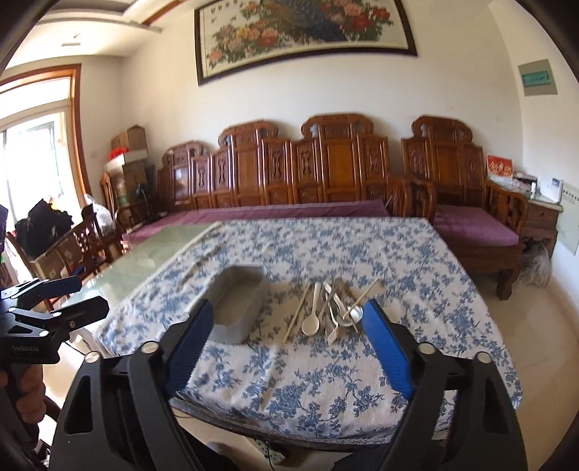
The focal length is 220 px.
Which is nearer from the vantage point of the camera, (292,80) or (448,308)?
(448,308)

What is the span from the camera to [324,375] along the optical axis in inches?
12.41

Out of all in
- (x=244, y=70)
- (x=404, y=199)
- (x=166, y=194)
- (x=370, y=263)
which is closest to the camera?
(x=370, y=263)

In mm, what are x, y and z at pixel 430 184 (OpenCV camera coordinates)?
(664, -281, 865)

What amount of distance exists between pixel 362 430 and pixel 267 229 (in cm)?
78.8

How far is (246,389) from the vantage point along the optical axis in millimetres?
303

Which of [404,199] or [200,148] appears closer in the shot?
[404,199]

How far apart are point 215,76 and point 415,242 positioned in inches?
76.18

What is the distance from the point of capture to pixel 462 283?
1.456 ft

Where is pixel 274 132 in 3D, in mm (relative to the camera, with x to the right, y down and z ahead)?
(-102, -849, 1539)

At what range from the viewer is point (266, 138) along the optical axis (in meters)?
1.568

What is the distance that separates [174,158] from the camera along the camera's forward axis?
6.048 feet

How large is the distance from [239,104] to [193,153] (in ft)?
1.990

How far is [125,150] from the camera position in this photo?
1672 mm

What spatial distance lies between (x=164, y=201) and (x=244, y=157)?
992 mm

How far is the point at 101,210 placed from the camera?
1.528 meters

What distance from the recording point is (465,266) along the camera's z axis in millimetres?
855
